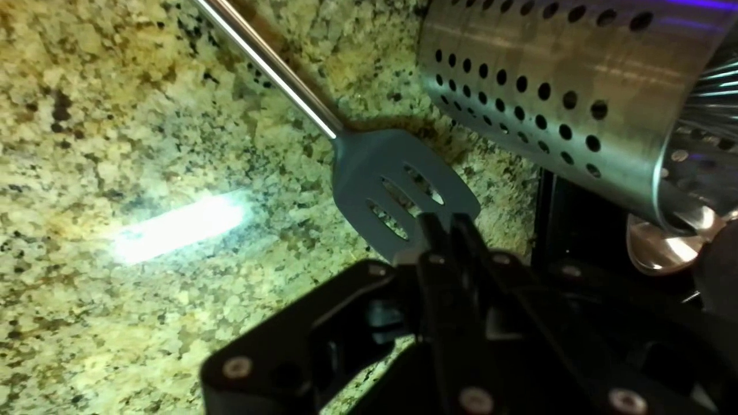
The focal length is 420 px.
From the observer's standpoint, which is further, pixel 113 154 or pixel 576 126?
pixel 113 154

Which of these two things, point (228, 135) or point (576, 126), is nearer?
point (576, 126)

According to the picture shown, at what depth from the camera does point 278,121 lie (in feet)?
0.90

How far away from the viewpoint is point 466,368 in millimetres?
76

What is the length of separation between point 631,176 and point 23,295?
336 mm

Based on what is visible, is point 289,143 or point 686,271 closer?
point 289,143

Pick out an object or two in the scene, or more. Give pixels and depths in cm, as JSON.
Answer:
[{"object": "spatula", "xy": [369, 164], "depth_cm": 29.8}]

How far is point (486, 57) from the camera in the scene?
22.9 cm

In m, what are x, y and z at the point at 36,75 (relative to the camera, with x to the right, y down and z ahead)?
(-0.167, -0.066, 0.211)

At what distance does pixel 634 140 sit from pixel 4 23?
0.28m

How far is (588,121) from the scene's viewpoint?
181 millimetres

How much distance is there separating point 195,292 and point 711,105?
1.066 ft

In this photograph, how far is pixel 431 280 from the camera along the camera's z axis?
0.380 feet

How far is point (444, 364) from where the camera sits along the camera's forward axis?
7.7 cm

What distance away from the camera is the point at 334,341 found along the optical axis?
0.10 meters

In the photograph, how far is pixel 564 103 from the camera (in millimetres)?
190

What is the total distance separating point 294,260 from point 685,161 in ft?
0.84

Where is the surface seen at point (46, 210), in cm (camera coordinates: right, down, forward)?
(-18.5, 0.1, 24.1)
